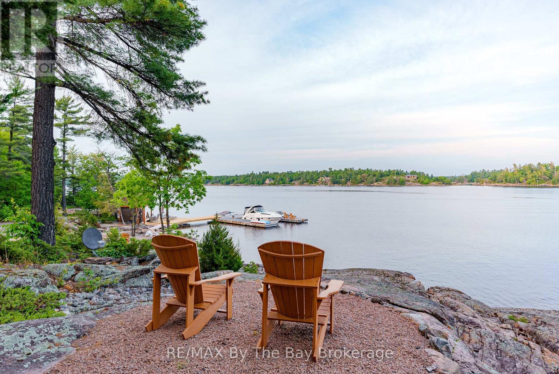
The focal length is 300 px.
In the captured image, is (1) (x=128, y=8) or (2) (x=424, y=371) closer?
(2) (x=424, y=371)

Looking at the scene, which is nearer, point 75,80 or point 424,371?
point 424,371

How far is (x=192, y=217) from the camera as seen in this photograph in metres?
38.2

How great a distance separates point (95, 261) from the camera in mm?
7406

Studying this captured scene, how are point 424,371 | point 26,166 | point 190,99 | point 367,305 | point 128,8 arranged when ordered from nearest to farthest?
point 424,371
point 367,305
point 128,8
point 190,99
point 26,166

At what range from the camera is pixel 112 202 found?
21.9 m

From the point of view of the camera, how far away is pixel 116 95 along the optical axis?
24.4ft

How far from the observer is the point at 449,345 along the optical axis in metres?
3.25

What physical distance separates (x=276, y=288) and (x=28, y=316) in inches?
128

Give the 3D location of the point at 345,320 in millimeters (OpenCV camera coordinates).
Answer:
(836, 1701, 3866)

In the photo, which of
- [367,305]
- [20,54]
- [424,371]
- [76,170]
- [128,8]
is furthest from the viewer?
[76,170]

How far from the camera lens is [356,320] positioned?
3.89 meters

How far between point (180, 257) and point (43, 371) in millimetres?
1400

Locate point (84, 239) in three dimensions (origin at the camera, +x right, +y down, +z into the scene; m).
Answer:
(-5.13, 1.38, 8.02)

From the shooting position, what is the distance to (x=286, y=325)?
3.68 m

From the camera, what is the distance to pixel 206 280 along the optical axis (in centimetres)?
336

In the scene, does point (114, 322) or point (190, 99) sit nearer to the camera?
point (114, 322)

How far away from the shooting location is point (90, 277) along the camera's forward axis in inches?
220

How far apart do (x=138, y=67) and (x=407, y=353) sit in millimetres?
7660

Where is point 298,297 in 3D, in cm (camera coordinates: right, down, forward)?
(19, 109, 301)

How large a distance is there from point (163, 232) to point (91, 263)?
712 centimetres

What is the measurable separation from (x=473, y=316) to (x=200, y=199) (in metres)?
9.92

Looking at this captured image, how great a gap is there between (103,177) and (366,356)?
26.1m
